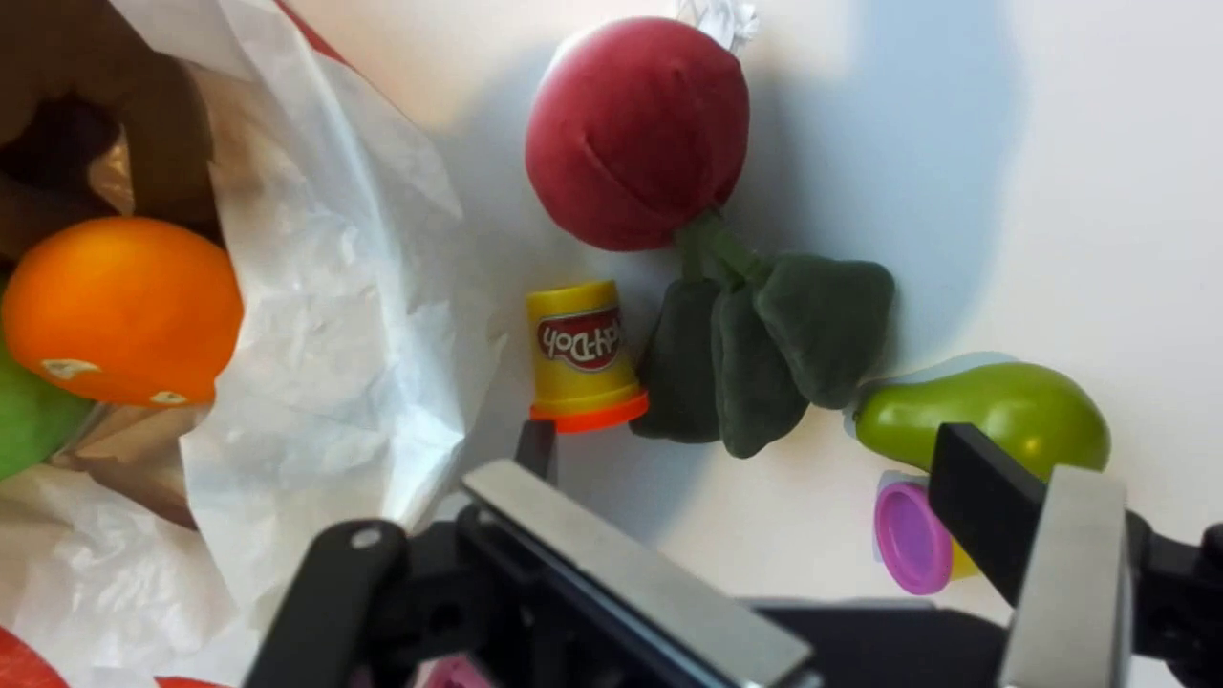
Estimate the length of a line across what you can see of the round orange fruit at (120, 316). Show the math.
Actual size ~ 6.8 cm
Opposite edges: (101, 402), (143, 218)
Size in the image = sqrt((143 - 101)**2 + (402 - 218)**2) = 189 px
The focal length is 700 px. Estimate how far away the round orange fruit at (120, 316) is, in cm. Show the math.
Distance from the camera = focal length * actual size / size in the image = 700 * 6.8 / 189 = 25.2 cm
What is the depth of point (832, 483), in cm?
34.5
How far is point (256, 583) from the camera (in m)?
0.22
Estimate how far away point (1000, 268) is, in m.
0.32
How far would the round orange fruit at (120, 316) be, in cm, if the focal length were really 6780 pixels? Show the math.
Distance from the camera = focal length * actual size / size in the image = 6780 * 6.8 / 189 = 243.9 cm
